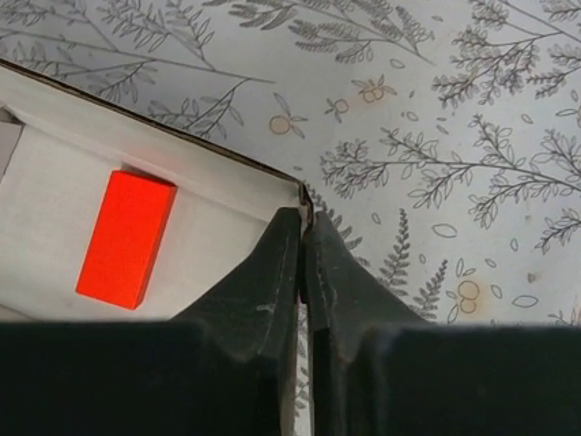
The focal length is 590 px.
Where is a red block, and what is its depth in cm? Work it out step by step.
Location: (138, 196)
Edge pixels: (106, 301), (145, 177)
Apparent size = sqrt((145 - 106)^2 + (301 - 177)^2) = 130 px
Real size: about 5.0 cm
Distance = focal length * real size / apparent size = 590 * 5.0 / 130 = 22.7 cm
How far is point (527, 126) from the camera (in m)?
0.255
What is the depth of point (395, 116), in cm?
25.5
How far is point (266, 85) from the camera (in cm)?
25.5
